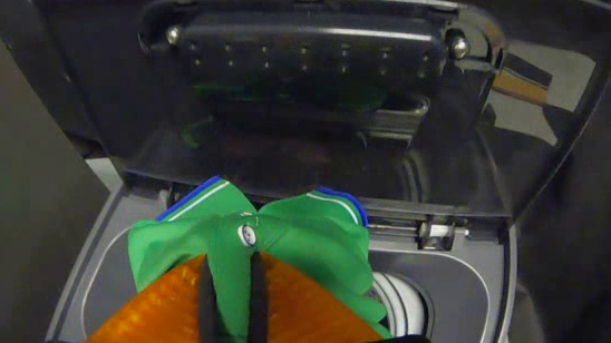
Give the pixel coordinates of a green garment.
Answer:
[293,234]

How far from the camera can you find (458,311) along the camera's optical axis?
0.284m

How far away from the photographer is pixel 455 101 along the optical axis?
0.635ft

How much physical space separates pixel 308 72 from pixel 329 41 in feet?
0.080

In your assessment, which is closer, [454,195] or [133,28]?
[133,28]

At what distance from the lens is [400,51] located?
155mm

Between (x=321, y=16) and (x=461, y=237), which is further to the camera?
(x=461, y=237)

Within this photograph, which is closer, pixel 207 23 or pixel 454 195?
pixel 207 23

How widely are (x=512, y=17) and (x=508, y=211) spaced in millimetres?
195

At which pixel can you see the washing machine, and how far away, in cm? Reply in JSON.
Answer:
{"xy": [472, 284], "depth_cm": 27.3}

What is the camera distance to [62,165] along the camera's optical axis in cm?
28.2

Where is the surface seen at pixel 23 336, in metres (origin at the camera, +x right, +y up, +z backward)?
(-0.240, -0.197, -0.230)

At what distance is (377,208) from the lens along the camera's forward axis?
0.293m

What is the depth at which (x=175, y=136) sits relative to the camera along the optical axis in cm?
26.2

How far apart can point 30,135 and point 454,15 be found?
0.316 metres

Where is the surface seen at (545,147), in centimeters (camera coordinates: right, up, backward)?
(17.1, 0.9, -21.7)

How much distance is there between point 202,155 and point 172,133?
3.1cm

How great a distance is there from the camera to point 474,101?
191 millimetres

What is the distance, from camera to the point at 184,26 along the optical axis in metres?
0.166
